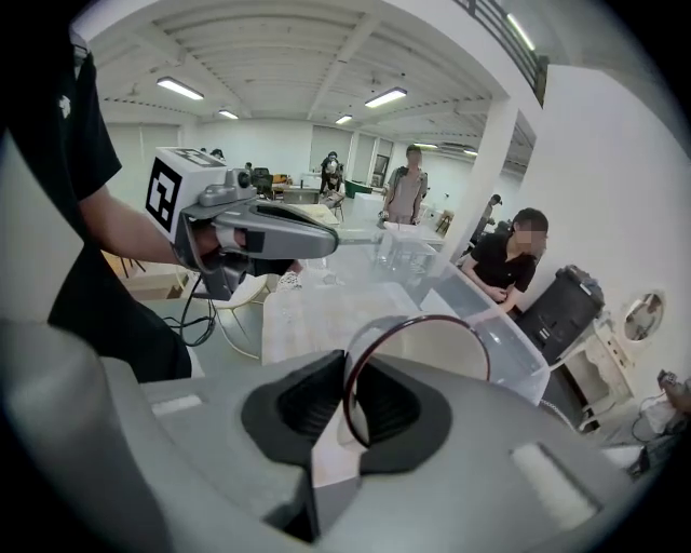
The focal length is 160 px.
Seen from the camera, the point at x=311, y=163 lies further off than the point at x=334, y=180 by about 5.7 feet.
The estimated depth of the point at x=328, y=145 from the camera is 15.5 feet.
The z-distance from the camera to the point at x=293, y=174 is 16.5 feet.
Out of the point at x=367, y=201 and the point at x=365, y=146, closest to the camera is the point at x=367, y=201.
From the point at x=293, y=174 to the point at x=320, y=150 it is 4.1 feet.
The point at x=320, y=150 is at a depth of 15.6 feet.
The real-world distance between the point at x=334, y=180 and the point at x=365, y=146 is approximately 10.6 feet.
